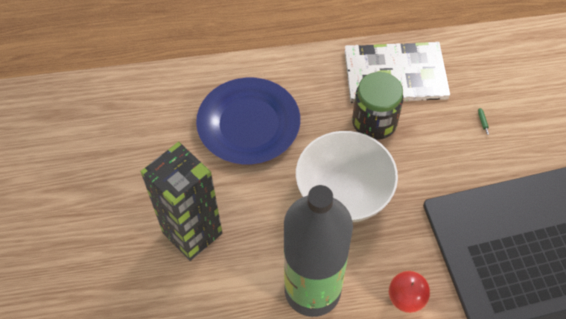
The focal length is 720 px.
the box located at [183, 200] depth (from camera) (cm) = 97.8
point [144, 197] depth (from camera) (cm) = 119.4
the jar located at [377, 105] depth (from camera) (cm) = 116.3
the book located at [403, 64] depth (from camera) (cm) = 131.4
the plug located at [483, 120] depth (from camera) (cm) = 125.5
point [447, 282] depth (from camera) (cm) = 111.5
